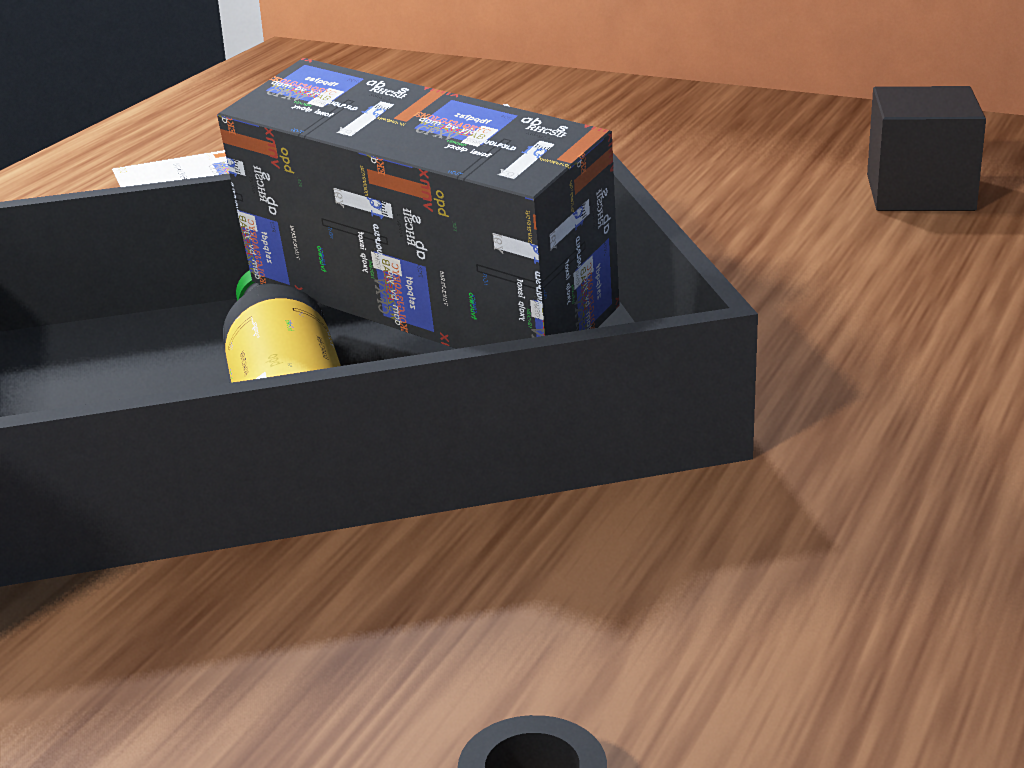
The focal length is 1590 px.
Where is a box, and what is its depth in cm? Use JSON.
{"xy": [424, 206], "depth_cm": 72.5}
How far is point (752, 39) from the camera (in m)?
1.20
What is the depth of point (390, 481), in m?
0.69
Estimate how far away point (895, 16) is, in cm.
114.2
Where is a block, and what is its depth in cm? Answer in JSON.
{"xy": [925, 148], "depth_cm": 96.7}
